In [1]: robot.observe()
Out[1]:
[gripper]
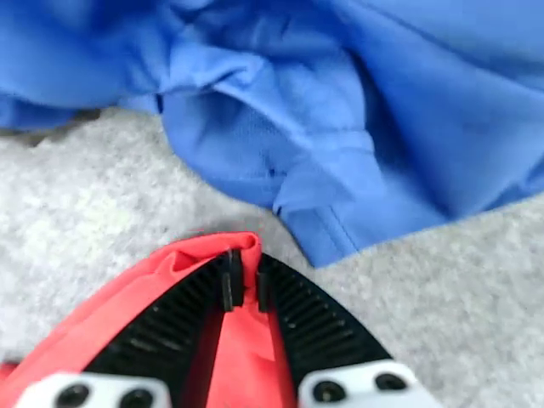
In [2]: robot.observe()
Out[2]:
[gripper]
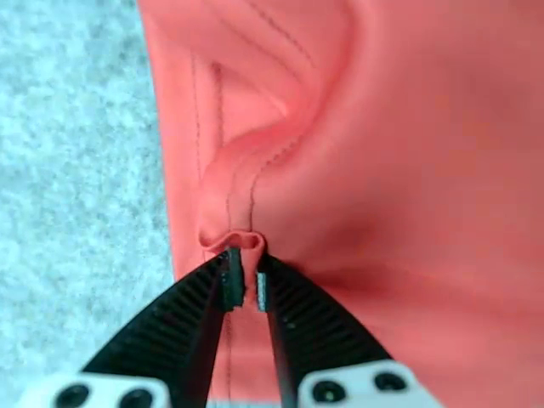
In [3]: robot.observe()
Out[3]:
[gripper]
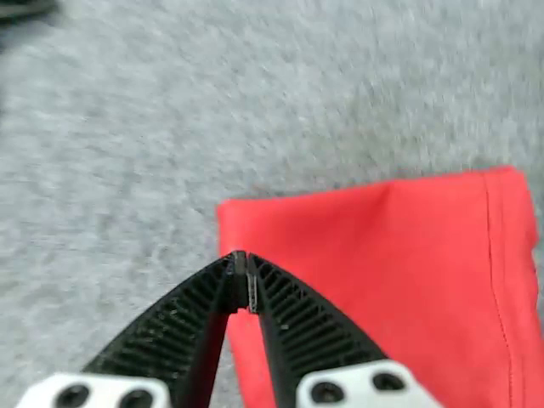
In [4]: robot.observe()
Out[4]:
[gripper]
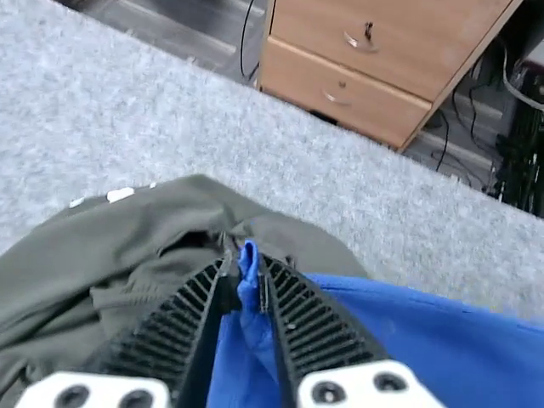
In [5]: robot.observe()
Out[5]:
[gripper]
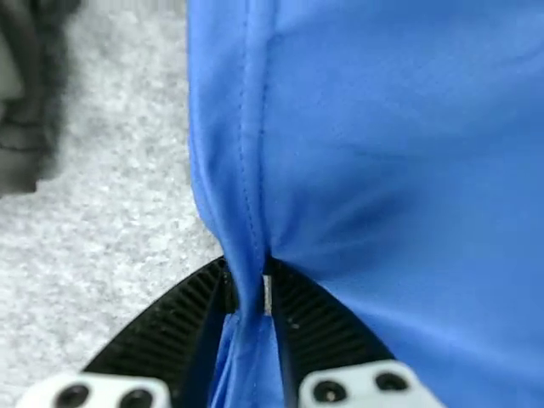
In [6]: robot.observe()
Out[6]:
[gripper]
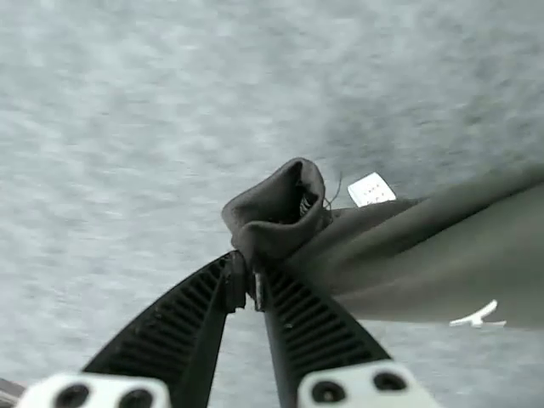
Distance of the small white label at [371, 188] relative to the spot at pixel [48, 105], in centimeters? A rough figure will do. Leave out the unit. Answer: 15
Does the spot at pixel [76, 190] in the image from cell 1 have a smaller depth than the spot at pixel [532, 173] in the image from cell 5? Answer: No
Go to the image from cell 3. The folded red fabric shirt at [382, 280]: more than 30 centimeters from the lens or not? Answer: No
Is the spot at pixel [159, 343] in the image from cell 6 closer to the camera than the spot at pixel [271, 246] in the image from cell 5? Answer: Yes
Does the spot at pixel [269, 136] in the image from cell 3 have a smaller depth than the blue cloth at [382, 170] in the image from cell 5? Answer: No
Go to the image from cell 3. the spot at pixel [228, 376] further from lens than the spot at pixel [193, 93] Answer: No
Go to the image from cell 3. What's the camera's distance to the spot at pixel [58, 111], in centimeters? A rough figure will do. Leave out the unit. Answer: 22
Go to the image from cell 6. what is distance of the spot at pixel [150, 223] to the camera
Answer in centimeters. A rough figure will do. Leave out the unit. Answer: 20
